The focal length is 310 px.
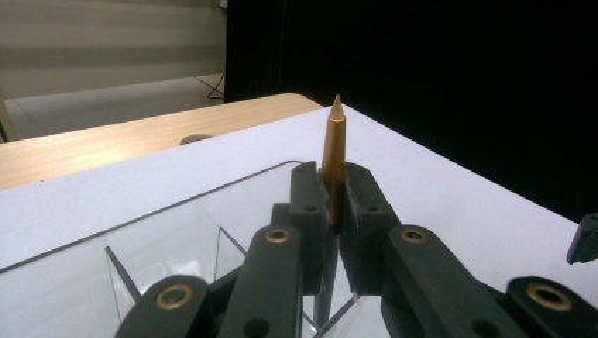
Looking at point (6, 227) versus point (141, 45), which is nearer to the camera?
point (6, 227)

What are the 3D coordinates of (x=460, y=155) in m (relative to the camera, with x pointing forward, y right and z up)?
(1.016, 0.538, 0.045)

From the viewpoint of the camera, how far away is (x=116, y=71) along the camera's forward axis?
4.381 ft

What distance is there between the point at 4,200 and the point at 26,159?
83mm

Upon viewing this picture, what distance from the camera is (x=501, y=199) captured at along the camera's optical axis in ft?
1.181

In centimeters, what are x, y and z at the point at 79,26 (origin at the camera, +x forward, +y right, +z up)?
(115.4, -83.5, 54.6)

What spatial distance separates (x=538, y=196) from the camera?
91.6cm

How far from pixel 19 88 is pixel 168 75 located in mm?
591

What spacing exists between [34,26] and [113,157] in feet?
3.784

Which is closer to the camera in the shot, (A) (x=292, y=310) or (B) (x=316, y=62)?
(A) (x=292, y=310)

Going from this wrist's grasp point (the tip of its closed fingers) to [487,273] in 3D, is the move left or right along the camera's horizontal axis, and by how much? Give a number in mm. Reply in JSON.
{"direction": "right", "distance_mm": 148}

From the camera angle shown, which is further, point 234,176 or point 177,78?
point 177,78

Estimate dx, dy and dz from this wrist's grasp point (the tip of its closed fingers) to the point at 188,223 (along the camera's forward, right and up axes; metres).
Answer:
(0.003, -0.052, -0.013)

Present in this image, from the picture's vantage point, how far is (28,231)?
0.197 metres

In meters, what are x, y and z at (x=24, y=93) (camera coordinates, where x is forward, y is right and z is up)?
(1.126, -1.017, 0.280)

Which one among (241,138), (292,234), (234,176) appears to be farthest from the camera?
(241,138)

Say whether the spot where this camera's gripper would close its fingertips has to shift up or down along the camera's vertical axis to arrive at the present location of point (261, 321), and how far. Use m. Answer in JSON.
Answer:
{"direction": "down", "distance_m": 0.017}

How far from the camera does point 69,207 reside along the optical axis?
0.718ft

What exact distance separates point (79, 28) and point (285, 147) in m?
1.256

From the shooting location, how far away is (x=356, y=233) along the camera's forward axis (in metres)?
0.077

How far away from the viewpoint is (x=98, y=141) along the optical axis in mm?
321

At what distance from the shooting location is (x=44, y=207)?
0.214 metres

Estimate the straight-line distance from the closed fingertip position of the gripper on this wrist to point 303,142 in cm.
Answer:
26.3

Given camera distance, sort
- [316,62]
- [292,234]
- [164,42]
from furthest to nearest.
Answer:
[164,42] > [316,62] > [292,234]

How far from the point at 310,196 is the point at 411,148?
14.72 inches

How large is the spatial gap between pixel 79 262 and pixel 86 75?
1481 millimetres

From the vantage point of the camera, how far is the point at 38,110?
1.460 meters
